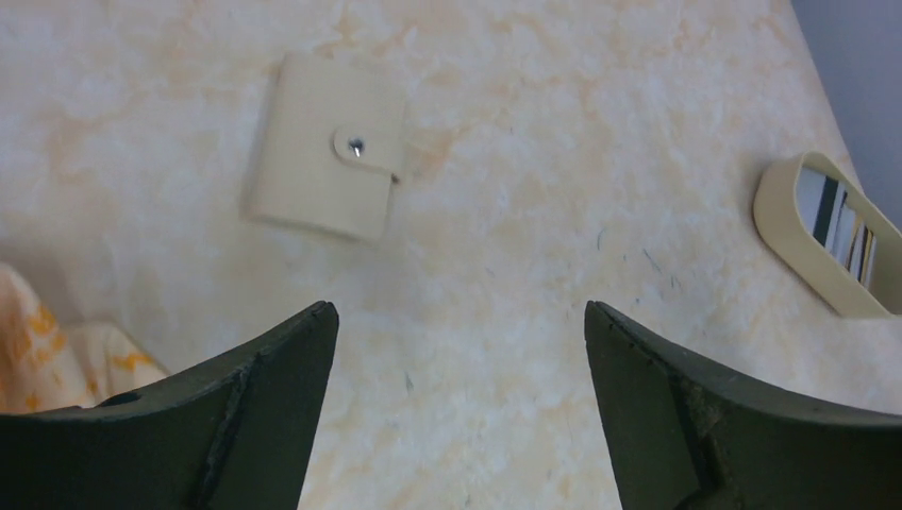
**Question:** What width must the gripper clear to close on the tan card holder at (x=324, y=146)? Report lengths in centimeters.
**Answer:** 8.0 cm

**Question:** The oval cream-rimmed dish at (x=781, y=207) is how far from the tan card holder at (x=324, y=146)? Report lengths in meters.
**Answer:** 0.402 m

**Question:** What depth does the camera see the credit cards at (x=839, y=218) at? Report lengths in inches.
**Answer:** 16.9 in

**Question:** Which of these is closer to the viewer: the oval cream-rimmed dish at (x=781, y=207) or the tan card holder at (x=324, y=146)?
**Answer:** The tan card holder

